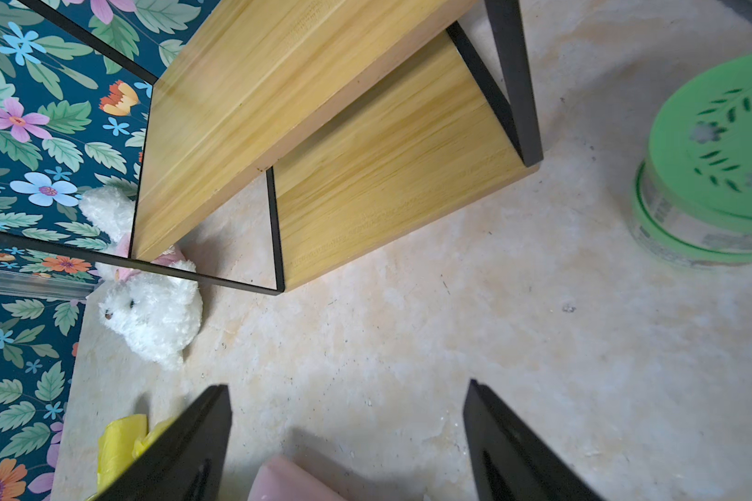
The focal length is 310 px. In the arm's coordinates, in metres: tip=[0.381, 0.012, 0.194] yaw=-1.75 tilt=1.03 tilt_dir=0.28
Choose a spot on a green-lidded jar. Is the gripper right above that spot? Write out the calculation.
Green-lidded jar: pixel (705, 188)
Going straight down, the gripper lands at: (496, 386)
Offset right in the image ≈ 0.112 m
Offset up in the image ≈ 0.072 m
Image right, in the arm's axes = (cos(yaw), sin(yaw)) = (cos(-1.75), sin(-1.75)) = (-0.178, -0.984)
Image up, in the arm's axes = (-sin(yaw), cos(yaw)) = (0.984, -0.178)
Move = offset right × image right + offset up × image up = 0.112 × (-0.178, -0.984) + 0.072 × (0.984, -0.178) = (0.051, -0.123) m
Target = tip + move = (0.381, 0.012) + (0.051, -0.123) = (0.432, -0.111) m
Distance to move = √(0.051² + (-0.123)²) = 0.133 m
Lined up (within 0.02 m)? 0.133 ≥ 0.02, so no
